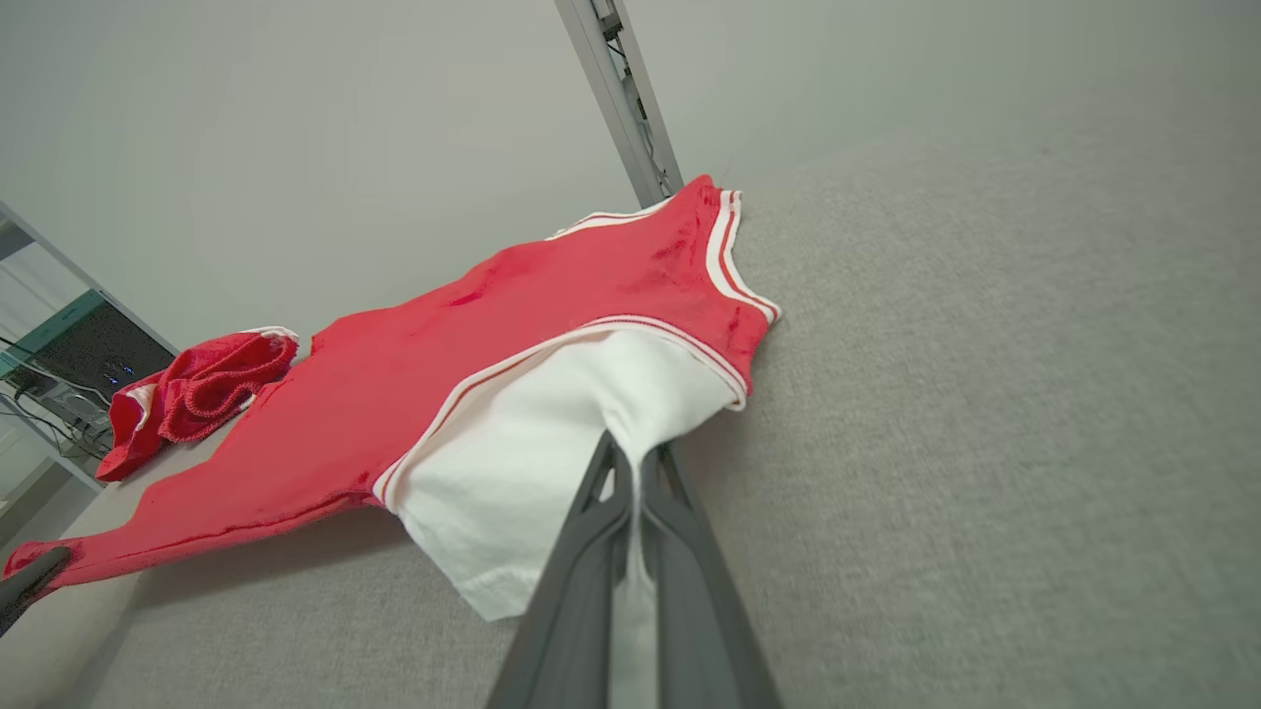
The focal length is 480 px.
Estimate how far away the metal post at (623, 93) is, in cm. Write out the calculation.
Actual size ≈ 6.8 cm
Endpoints: (599, 104), (649, 82)
Size in the image = √((649 − 599)² + (104 − 82)²) = 55 px
Depth = focal length × actual size / size in the image = 480 × 6.8 / 55 = 59.3 cm
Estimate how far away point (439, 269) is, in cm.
77.7
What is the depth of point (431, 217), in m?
0.722
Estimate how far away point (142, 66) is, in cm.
60.7
